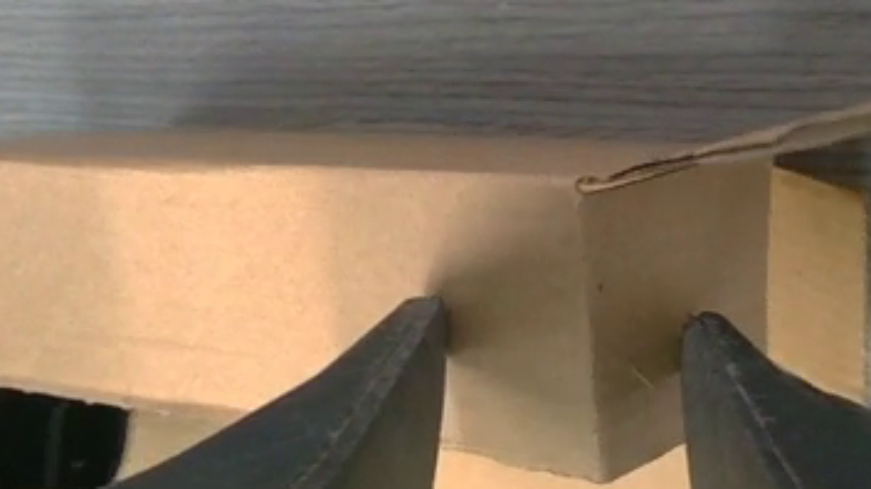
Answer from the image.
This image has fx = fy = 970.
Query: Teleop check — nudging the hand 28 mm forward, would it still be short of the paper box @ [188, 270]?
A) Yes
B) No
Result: B) No
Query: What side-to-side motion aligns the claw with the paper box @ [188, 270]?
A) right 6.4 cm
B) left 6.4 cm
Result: B) left 6.4 cm
